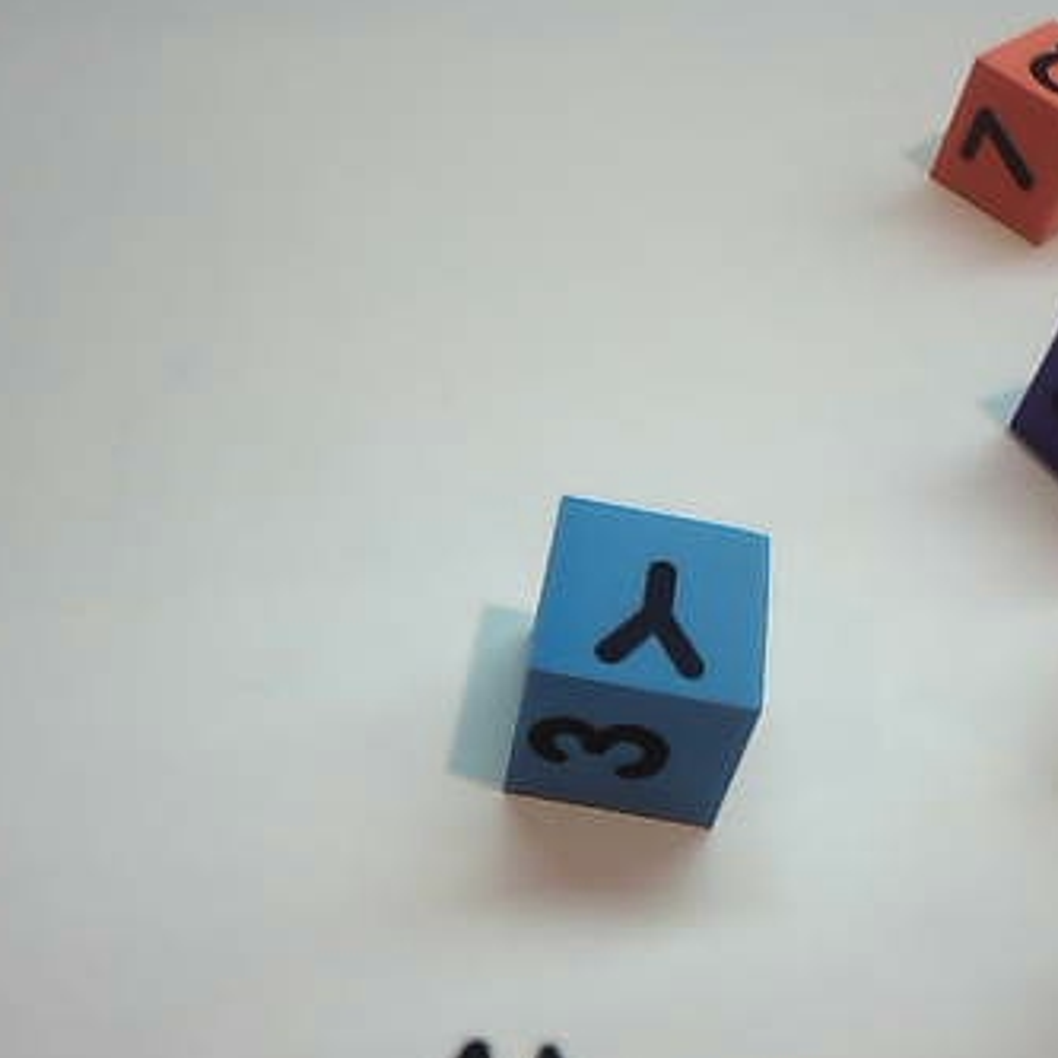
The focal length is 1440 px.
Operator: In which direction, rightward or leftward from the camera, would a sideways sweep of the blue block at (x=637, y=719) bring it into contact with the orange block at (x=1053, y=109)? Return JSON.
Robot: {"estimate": "rightward"}
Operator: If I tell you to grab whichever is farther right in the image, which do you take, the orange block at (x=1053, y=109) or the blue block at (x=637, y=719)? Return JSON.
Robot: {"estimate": "the orange block"}
